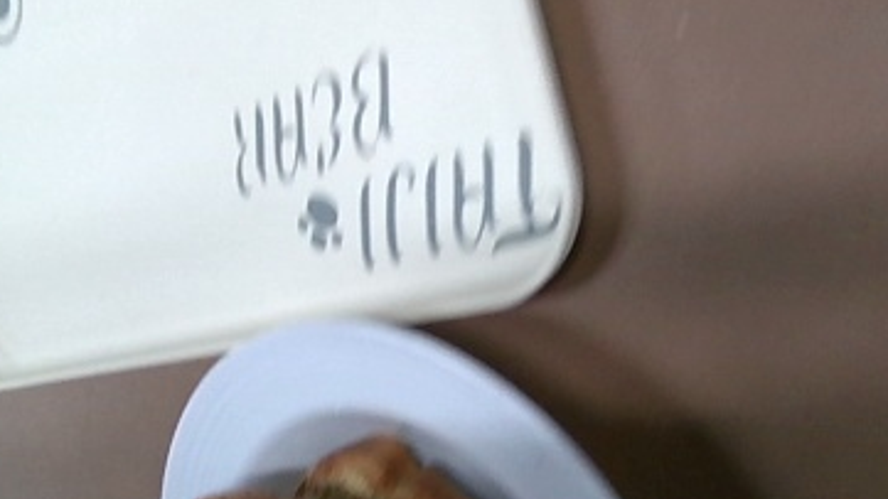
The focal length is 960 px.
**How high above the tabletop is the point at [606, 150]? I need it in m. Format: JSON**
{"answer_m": 0.000}

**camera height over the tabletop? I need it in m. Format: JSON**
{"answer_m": 0.236}

